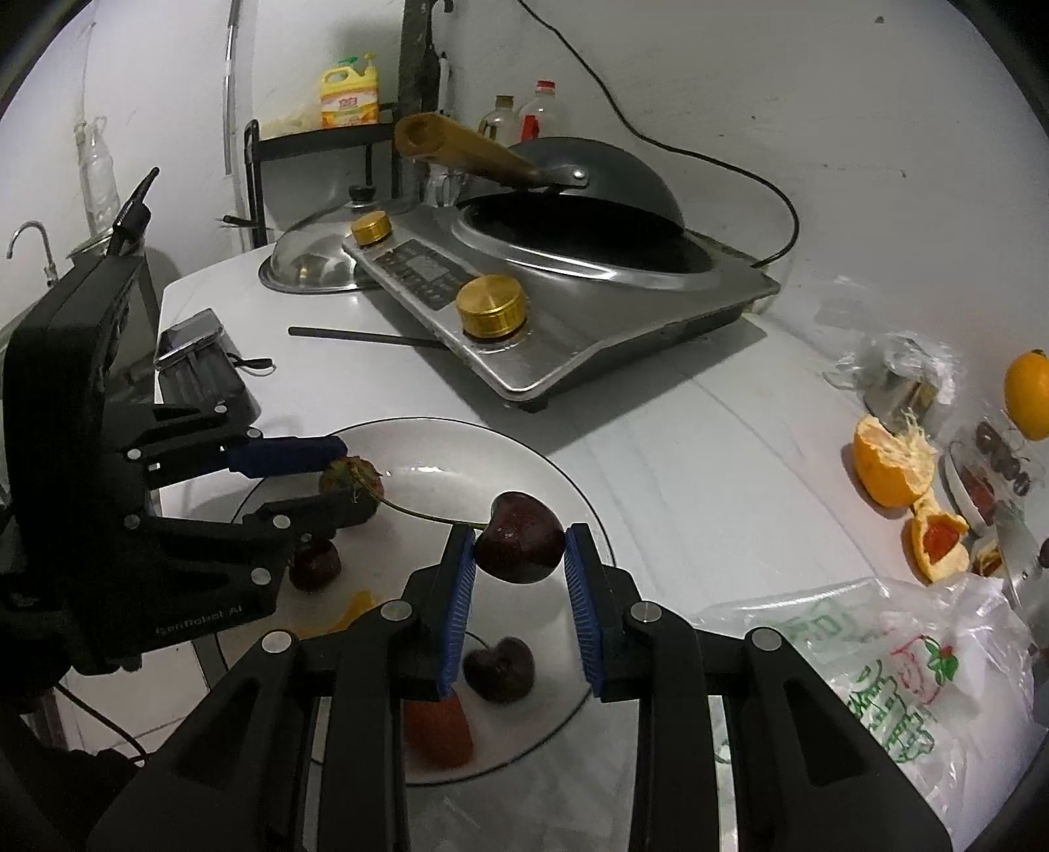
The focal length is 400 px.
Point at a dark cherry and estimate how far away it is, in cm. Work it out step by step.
Pixel: (520, 538)
Endpoints: (505, 581), (539, 500)
Span in pixels = √((539 - 505)² + (581 - 500)²) = 88 px
Real span ≈ 2.7 cm
Depth = focal length · real span / span in pixels = 400 · 2.7 / 88 = 12.3 cm
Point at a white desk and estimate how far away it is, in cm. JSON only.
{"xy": [689, 459], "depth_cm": 26.9}
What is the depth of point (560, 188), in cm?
35.1
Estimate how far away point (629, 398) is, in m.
0.315
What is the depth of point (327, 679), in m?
0.061
